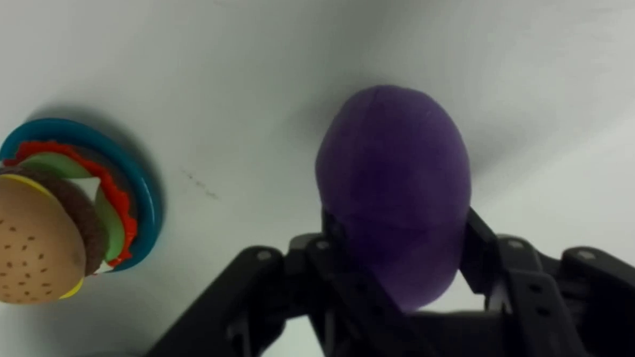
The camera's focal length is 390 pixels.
* **straight-line distance the surface at (440, 67) to the toy @ (393, 158) (inches):** 3
* **straight-line distance the surface at (568, 83) to the surface at (339, 74) (inches):** 4
* **straight-line distance the surface at (230, 50) to the surface at (329, 184) (inches):** 4
* **straight-line distance the surface at (314, 179) to the surface at (604, 173) (inches):** 5
* **range to the surface at (604, 173) (inches):** 7
* **depth of the toy @ (393, 158) (inches):** 5
